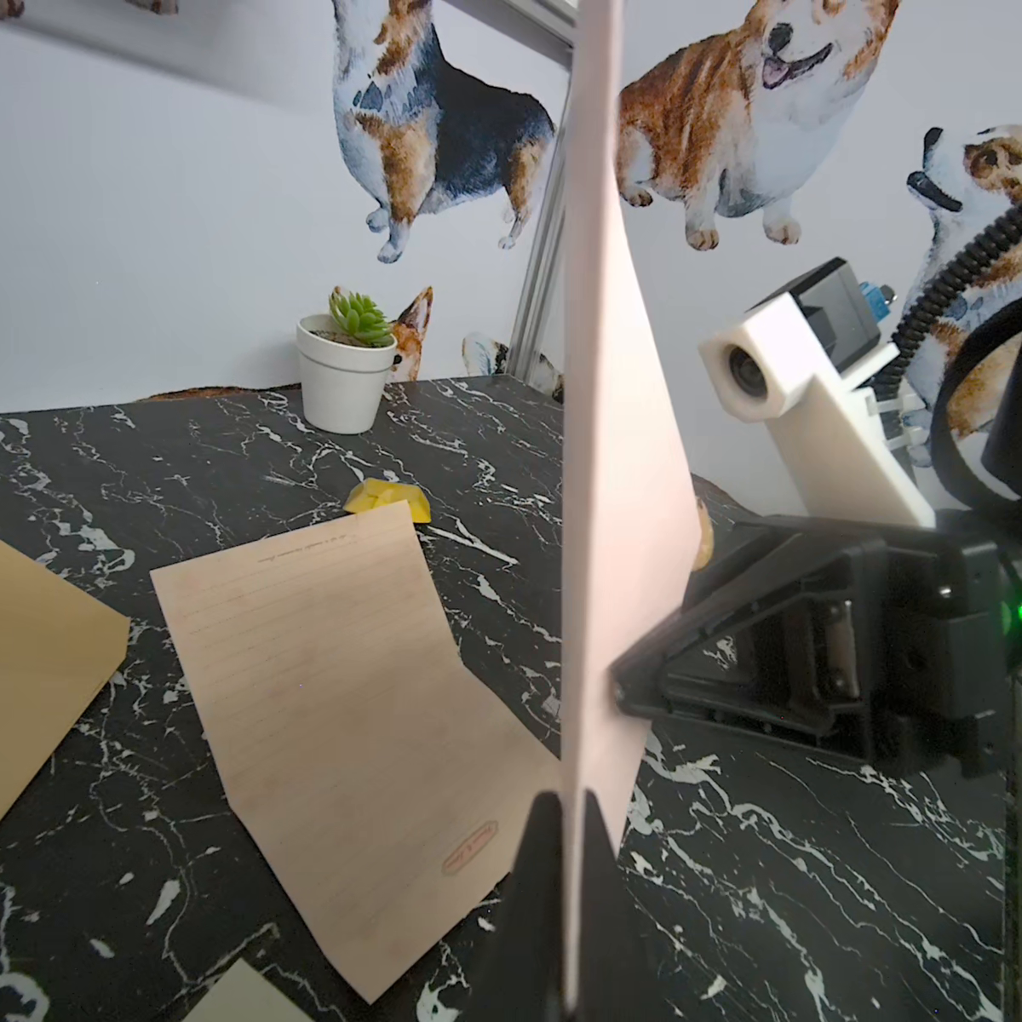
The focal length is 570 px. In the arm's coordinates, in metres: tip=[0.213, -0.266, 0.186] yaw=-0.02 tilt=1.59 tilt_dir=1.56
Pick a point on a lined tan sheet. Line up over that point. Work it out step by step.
Lined tan sheet: at (336, 709)
Where the gripper would land: (569, 821)
Offset right in the picture ≈ -0.076 m
Offset up in the picture ≈ 0.158 m
Picture right, in the arm's axes = (cos(yaw), sin(yaw)) = (cos(-0.02), sin(-0.02)) = (1.000, -0.020)
Picture up, in the arm's axes = (-sin(yaw), cos(yaw)) = (0.020, 1.000)
Move = offset right · picture right + offset up · picture up = -0.076 · (1.000, -0.020) + 0.158 · (0.020, 1.000) = (-0.073, 0.160) m
Goal = tip + move = (0.213, -0.266) + (-0.073, 0.160) = (0.140, -0.106) m
Distance to move = √((-0.073)² + 0.160²) = 0.176 m
Lined up before the move (within 0.02 m)? 0.176 ≥ 0.02, so no
